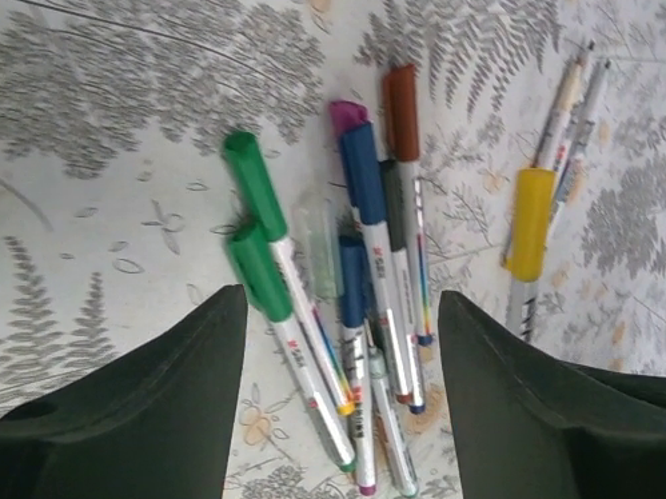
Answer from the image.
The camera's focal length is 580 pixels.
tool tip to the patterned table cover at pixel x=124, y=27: 107mm
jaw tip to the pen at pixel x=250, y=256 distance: 72mm
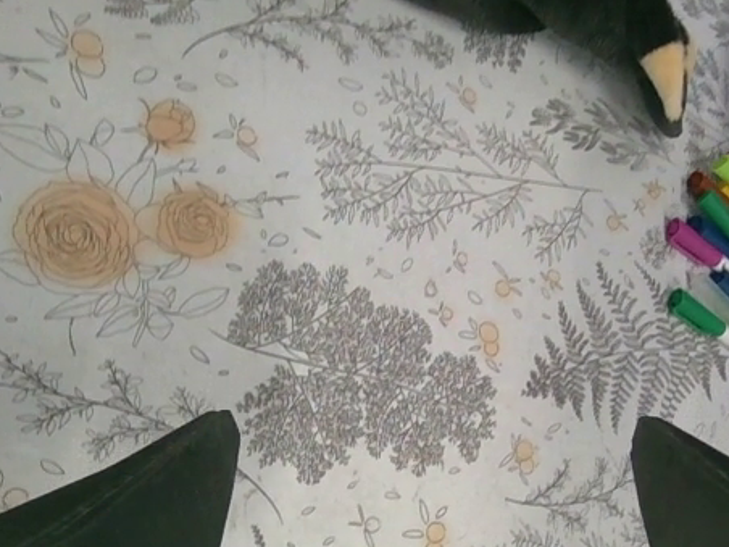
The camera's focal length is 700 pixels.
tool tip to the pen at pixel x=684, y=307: 291mm
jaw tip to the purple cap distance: 305mm
